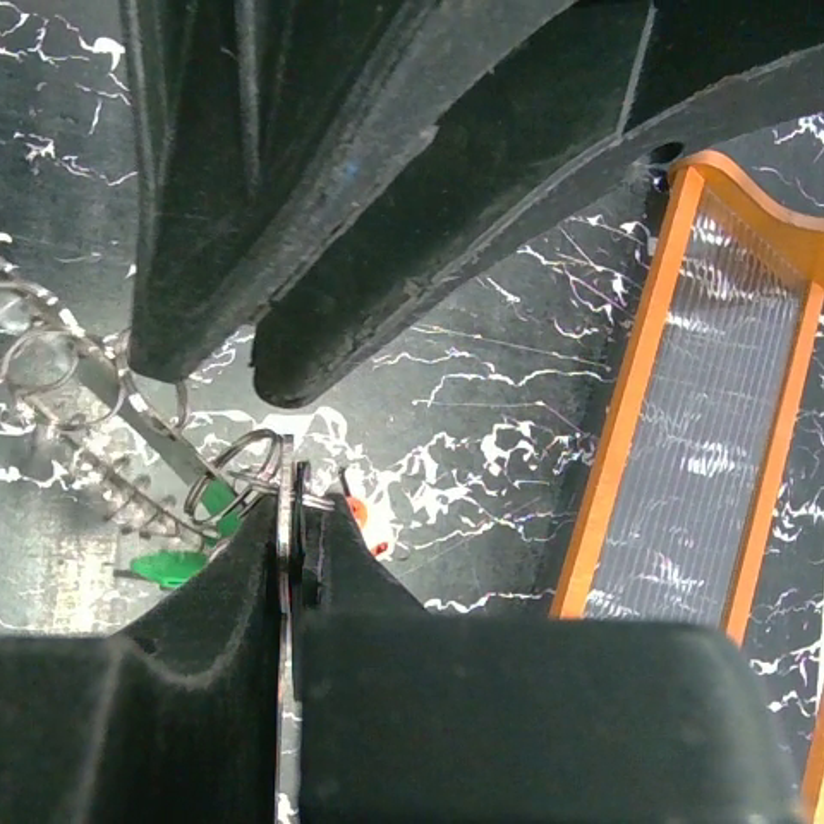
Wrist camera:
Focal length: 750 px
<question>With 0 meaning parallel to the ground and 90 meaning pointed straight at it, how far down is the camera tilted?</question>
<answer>55 deg</answer>
